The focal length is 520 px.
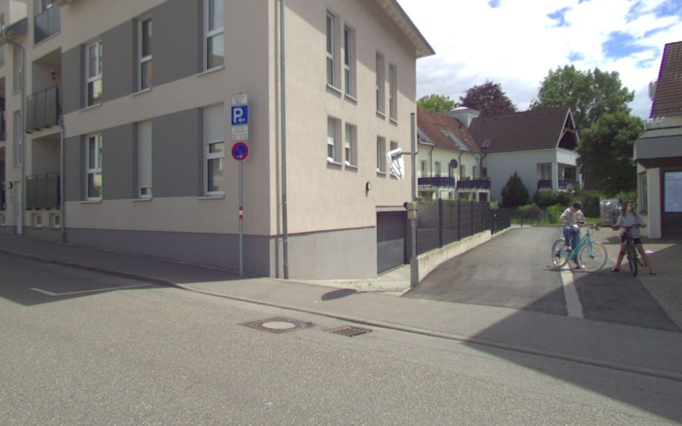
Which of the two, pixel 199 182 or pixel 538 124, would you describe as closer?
pixel 199 182

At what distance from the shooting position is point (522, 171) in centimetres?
5326

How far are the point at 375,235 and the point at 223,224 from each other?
688 cm

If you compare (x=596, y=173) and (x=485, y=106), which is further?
(x=485, y=106)

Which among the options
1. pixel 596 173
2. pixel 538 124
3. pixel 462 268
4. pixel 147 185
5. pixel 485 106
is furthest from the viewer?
pixel 485 106

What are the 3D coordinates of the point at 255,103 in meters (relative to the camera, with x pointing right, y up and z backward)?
(-1.83, 2.28, -11.01)

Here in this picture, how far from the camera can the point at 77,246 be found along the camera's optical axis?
1636 centimetres

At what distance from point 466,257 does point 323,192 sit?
385cm

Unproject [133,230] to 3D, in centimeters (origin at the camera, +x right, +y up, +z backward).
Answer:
(-579, -49, -1438)

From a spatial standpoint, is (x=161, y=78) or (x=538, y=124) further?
(x=538, y=124)

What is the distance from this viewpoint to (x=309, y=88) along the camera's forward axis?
12.6 metres

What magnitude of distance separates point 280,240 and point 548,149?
45.9 meters

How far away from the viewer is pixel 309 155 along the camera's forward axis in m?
12.6

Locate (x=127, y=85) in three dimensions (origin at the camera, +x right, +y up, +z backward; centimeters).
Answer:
(-611, 353, -1455)

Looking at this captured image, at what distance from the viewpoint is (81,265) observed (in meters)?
12.6

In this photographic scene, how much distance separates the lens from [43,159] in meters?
19.6

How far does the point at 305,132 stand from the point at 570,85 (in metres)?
65.9

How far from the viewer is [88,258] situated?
13.9m

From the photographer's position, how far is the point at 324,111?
13473 mm

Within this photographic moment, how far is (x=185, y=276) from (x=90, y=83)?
939cm

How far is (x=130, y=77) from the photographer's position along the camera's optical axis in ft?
47.5

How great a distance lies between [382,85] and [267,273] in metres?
10.0

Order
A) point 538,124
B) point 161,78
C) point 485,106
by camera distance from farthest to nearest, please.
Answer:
point 485,106, point 538,124, point 161,78
